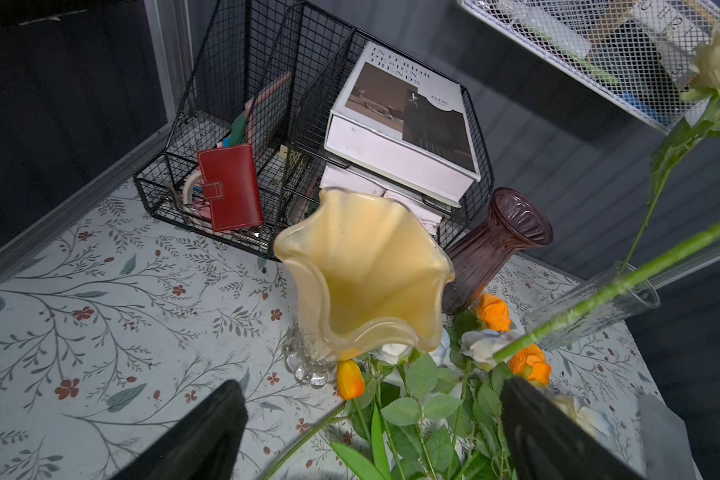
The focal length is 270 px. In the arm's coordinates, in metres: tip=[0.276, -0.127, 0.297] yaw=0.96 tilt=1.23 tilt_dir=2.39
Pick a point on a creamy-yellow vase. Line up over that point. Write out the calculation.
Creamy-yellow vase: at (361, 269)
Spot straight below the gripper: (275, 462)
Gap right in the picture ≈ 0.040 m
Gap up in the picture ≈ 0.149 m
Picture right, in the arm's axes = (cos(yaw), sin(yaw)) = (cos(0.96), sin(0.96)) = (0.574, 0.819)
Picture up, in the arm's axes = (-sin(yaw), cos(yaw)) = (-0.819, 0.574)
Move = gap right * picture right + gap up * picture up = 0.040 * (0.574, 0.819) + 0.149 * (-0.819, 0.574) = (-0.099, 0.118) m
Goal = tip + move = (0.276, -0.127) + (-0.099, 0.118) = (0.177, -0.009) m
Length of the move = sqrt((-0.099)^2 + 0.118^2) = 0.154 m
Lined up to begin with (within 0.02 m)? 0.154 >= 0.02, so no
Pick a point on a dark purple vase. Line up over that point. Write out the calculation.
Dark purple vase: at (497, 246)
Spot straight below the gripper: (275, 462)
Gap right in the picture ≈ 0.235 m
Gap up in the picture ≈ 0.223 m
Picture right, in the arm's axes = (cos(yaw), sin(yaw)) = (cos(0.96), sin(0.96)) = (0.574, 0.819)
Picture up, in the arm's axes = (-sin(yaw), cos(yaw)) = (-0.819, 0.574)
Move = gap right * picture right + gap up * picture up = 0.235 * (0.574, 0.819) + 0.223 * (-0.819, 0.574) = (-0.048, 0.320) m
Goal = tip + move = (0.276, -0.127) + (-0.048, 0.320) = (0.228, 0.193) m
Length of the move = sqrt((-0.048)^2 + 0.320^2) = 0.324 m
Lined up to begin with (within 0.02 m)? 0.324 >= 0.02, so no
